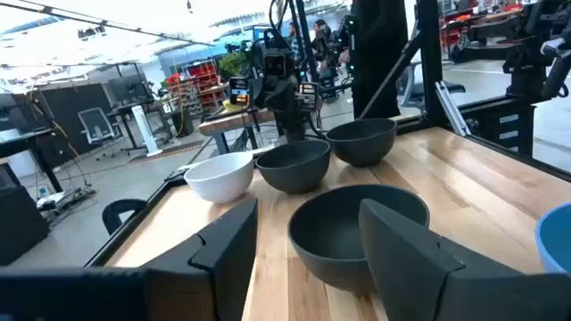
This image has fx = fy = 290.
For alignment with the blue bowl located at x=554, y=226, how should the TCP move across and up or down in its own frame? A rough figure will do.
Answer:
22 cm right, 8 cm down
